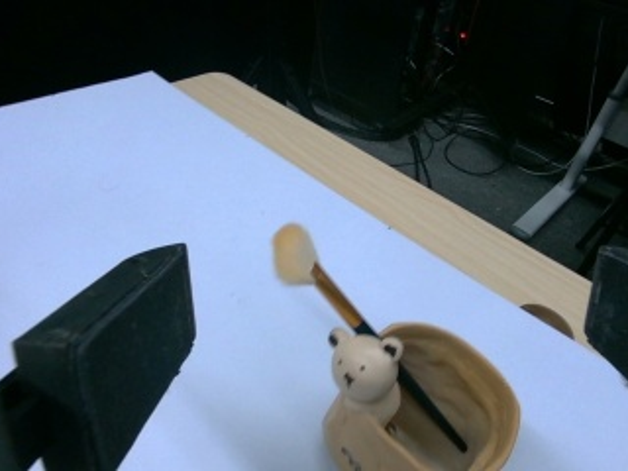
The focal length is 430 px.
Between the surface at (471, 132) and the surface at (193, 389), which is further from where the shot was taken?
the surface at (471, 132)
Between the surface at (446, 295) and the surface at (609, 97), which is further from where the shot was taken?
the surface at (609, 97)
Between the surface at (450, 99) and the surface at (579, 318), which is further from where the shot was taken?
the surface at (450, 99)
Where along the depth axis is the surface at (403, 161), counting from the camera?
1.63 meters
Estimate how far the surface at (450, 99) lies from the surface at (403, 161) in the physical scene.
0.46 meters
